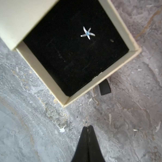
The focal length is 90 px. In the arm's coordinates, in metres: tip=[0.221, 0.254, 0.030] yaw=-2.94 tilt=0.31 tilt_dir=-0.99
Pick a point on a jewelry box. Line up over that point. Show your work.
Jewelry box: pixel (6, 21)
Where the gripper would land: (91, 120)
Gap right in the picture: about -0.058 m
Gap up in the picture: about 0.095 m
Picture right, in the arm's axes = (cos(yaw), sin(yaw)) = (cos(-2.94), sin(-2.94)) = (-0.980, -0.200)
Picture up, in the arm's axes = (-sin(yaw), cos(yaw)) = (0.200, -0.980)
Move = gap right * picture right + gap up * picture up = -0.058 * (-0.980, -0.200) + 0.095 * (0.200, -0.980) = (0.076, -0.082) m
Goal = tip + move = (0.221, 0.254) + (0.076, -0.082) = (0.297, 0.172) m
Length of the move = sqrt(0.076^2 + (-0.082)^2) = 0.112 m
Lined up before the move (within 0.02 m)? 0.112 >= 0.02, so no
